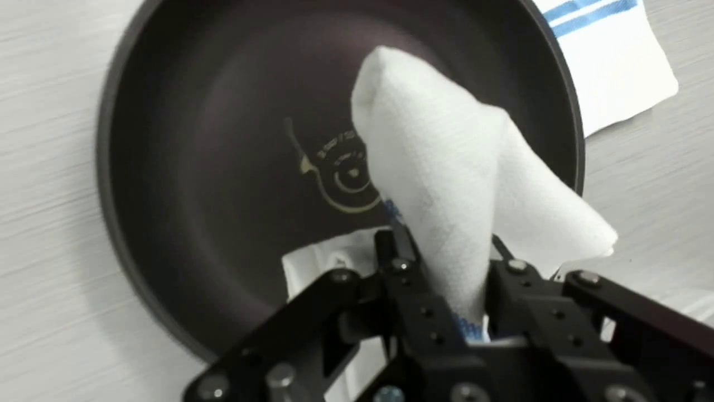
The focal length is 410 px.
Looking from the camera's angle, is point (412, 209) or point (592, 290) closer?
point (592, 290)

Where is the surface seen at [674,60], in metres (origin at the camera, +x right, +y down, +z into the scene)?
(0.278, -0.125, 0.360)

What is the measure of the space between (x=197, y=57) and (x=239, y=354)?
230 mm

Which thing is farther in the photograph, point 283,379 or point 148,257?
point 148,257

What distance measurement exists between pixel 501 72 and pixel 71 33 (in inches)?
11.10

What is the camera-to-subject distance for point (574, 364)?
81 millimetres

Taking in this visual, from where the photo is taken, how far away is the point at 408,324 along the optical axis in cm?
9.4

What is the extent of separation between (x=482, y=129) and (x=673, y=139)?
0.332 meters

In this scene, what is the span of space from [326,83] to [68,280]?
0.218 meters

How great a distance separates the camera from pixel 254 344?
0.092 m

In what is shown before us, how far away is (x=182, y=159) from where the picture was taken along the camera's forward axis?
0.896 ft

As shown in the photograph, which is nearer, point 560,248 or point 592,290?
point 592,290

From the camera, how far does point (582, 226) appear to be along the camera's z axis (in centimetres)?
15.9

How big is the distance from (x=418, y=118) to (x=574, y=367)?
0.082 metres

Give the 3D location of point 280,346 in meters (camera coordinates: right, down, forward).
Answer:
(-0.017, 0.032, 0.092)

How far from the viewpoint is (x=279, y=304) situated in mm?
296

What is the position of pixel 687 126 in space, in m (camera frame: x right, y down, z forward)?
(0.298, -0.069, 0.370)

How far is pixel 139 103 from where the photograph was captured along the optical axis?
246 millimetres

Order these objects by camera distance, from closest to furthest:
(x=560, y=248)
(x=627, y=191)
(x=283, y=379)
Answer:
(x=283, y=379) < (x=560, y=248) < (x=627, y=191)

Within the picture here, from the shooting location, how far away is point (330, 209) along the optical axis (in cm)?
30.0

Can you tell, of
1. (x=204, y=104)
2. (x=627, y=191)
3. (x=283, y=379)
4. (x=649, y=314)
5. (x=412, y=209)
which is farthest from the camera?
(x=627, y=191)

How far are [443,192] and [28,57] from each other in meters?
0.276

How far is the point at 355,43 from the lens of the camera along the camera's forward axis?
29.2 cm
